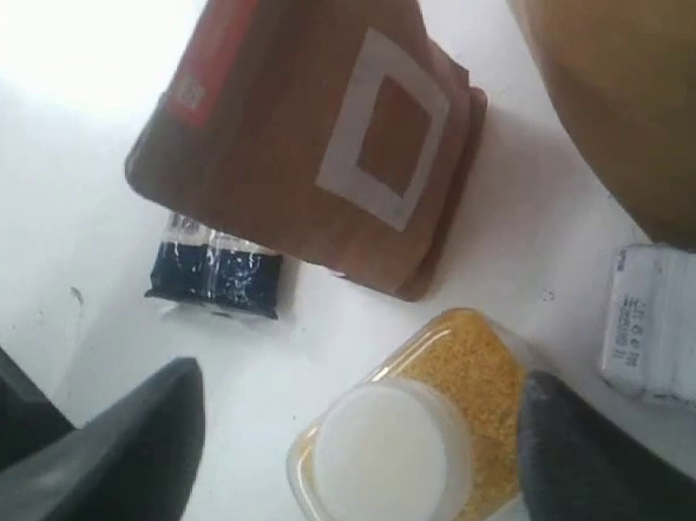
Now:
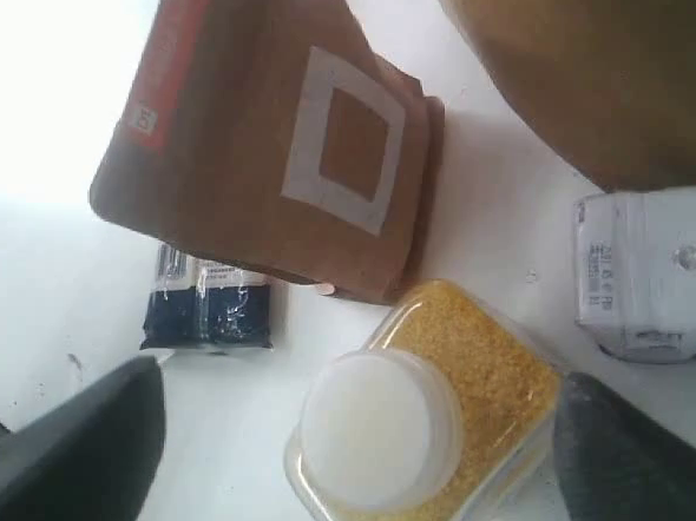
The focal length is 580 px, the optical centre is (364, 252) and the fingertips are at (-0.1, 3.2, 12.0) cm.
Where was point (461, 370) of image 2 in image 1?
[478, 408]
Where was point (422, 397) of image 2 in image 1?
[442, 445]
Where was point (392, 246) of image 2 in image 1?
[413, 243]
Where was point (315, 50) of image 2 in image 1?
[372, 32]
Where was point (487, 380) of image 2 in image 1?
[502, 422]
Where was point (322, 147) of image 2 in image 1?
[363, 138]
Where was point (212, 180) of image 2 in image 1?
[250, 163]
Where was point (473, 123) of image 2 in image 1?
[515, 122]
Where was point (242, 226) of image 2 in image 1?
[271, 213]
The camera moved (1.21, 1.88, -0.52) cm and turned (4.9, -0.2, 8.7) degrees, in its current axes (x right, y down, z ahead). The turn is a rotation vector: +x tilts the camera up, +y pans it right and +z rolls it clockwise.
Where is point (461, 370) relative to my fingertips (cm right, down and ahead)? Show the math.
Match in image 1: (478, 408)
Lens distortion: small
Without the rotation = (478, 408) rotated by (-4.9, 0.2, -8.7) degrees = (510, 443)
Shift in y = 443 - 370 = 73 px
Pixels from centre = 443 - 252 = 191 px
Depth = (focal length * move down - pixels from centre * move ahead) / shift = (580 * 1.88 - 191 * (-0.52)) / 73 = (1090.4 - (-99.32)) / 73 = 1189.72 / 73 = 16.3 cm
Right of the camera = (x - centre x) * depth / focal length = (461 - 364) * 16.3 / 580 = 2.7 cm
Down from the camera = (y - centre y) * depth / focal length = (370 - 252) * 16.3 / 580 = 3.3 cm
Offset = (right, down, depth) - fingertips = (2.7, 3.3, 16.3) - (-0.1, 3.2, 12.0) = (2.8, 0.1, 4.3) cm
Between the fingers? no
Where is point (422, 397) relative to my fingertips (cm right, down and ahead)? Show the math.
Match in image 1: (442, 445)
Lens distortion: small
Without the rotation = (442, 445) rotated by (-4.9, 0.2, -8.7) degrees = (480, 487)
Shift in y = 487 - 397 = 90 px
Pixels from centre = 487 - 252 = 235 px
Depth = (focal length * move down - pixels from centre * move ahead) / shift = (580 * 1.88 - 235 * (-0.52)) / 90 = (1090.4 - (-122.2)) / 90 = 1212.6 / 90 = 13.5 cm
Right of the camera = (x - centre x) * depth / focal length = (422 - 364) * 13.5 / 580 = 1.4 cm
Down from the camera = (y - centre y) * depth / focal length = (397 - 252) * 13.5 / 580 = 3.4 cm
Offset = (right, down, depth) - fingertips = (1.4, 3.4, 13.5) - (-0.1, 3.2, 12.0) = (1.5, 0.2, 1.5) cm
Between the fingers? maybe
